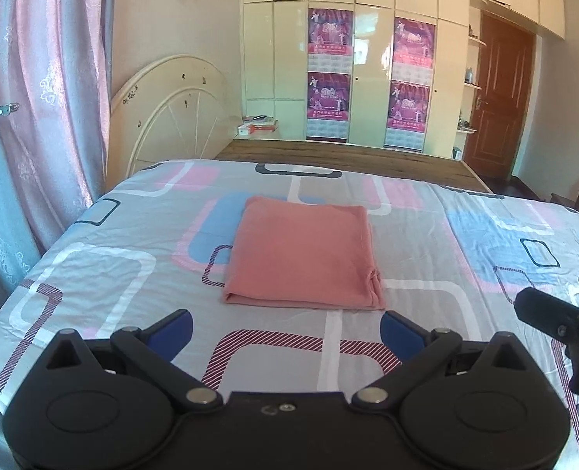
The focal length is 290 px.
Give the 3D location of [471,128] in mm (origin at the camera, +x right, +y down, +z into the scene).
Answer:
(2050, -1216, 2636)

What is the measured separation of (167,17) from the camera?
1.109 metres

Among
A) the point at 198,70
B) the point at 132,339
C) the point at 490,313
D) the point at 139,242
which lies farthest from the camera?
the point at 198,70

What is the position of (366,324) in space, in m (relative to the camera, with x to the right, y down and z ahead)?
(0.114, 0.133, 0.407)

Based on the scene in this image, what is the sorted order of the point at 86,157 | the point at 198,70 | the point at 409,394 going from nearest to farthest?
the point at 409,394 < the point at 86,157 < the point at 198,70

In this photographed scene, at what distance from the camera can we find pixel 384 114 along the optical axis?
8.120ft

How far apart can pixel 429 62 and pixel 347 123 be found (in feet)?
3.389

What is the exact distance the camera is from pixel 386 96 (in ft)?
7.798

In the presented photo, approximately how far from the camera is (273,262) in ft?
1.534

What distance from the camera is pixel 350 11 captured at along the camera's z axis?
6.419 ft

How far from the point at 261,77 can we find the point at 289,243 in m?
2.457

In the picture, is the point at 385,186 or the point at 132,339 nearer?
the point at 132,339

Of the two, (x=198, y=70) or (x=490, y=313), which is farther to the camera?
(x=198, y=70)

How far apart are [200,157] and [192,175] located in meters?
1.029

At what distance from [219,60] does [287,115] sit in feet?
3.024

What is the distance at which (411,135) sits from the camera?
2546 mm

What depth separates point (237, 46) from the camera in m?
2.192

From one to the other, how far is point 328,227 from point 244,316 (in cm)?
23.6

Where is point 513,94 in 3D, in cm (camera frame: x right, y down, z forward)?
(270.6, -173.5, 239.3)

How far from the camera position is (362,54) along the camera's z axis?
7.169ft

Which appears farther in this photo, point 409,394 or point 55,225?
point 55,225

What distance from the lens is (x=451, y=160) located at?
2.098 metres

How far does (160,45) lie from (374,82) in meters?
1.912
